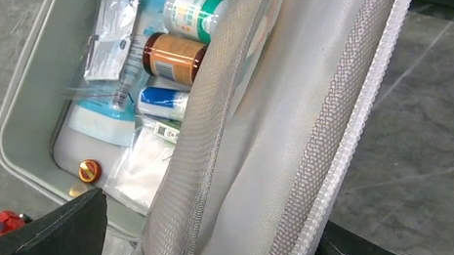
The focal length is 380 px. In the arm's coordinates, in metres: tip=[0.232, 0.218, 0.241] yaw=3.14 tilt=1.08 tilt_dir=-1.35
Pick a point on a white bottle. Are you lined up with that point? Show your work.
White bottle: at (191, 14)
Where the gripper would land if it went straight down: (293, 204)
Error right in the image ≈ -0.078 m
Error up in the image ≈ 0.178 m
Image right, in the arm's axes = (cos(yaw), sin(yaw)) = (cos(3.14), sin(3.14)) = (-1.000, 0.002)
Image up, in the arm's axes = (-sin(yaw), cos(yaw)) = (-0.002, -1.000)
Move = error right * image right + error up * image up = -0.078 * (-1.000, 0.002) + 0.178 * (-0.002, -1.000) = (0.078, -0.178) m
Target = tip + move = (0.232, 0.218) + (0.078, -0.178) = (0.310, 0.040) m
Distance to move = sqrt(0.078^2 + (-0.178)^2) = 0.194 m
Lined up (within 0.02 m)? 0.194 >= 0.02, so no
